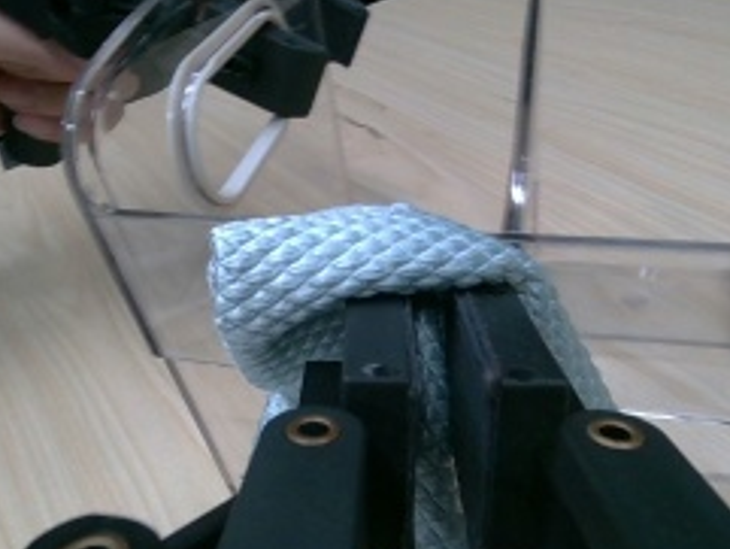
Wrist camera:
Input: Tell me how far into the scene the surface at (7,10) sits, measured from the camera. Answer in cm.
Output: around 19.3 cm
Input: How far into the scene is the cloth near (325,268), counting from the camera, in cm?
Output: around 9.3 cm
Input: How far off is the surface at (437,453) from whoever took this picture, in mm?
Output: around 90 mm
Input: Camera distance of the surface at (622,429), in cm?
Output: around 6.8 cm
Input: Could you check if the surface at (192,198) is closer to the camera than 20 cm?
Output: yes
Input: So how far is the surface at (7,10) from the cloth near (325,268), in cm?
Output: around 16.1 cm
